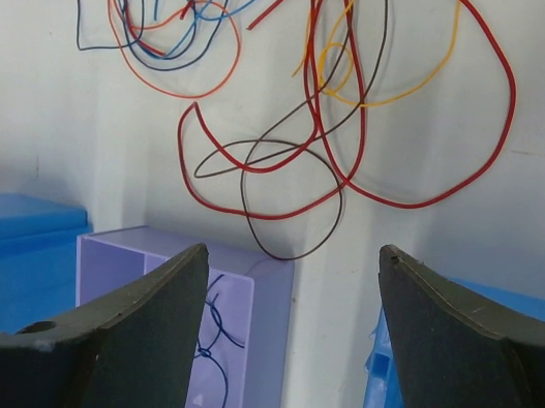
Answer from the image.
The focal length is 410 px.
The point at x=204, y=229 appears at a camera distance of 375 mm.
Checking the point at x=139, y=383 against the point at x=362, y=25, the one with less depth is the point at x=139, y=383.
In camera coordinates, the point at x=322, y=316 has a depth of 328 mm.
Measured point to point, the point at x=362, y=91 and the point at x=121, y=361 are 266 mm apart.
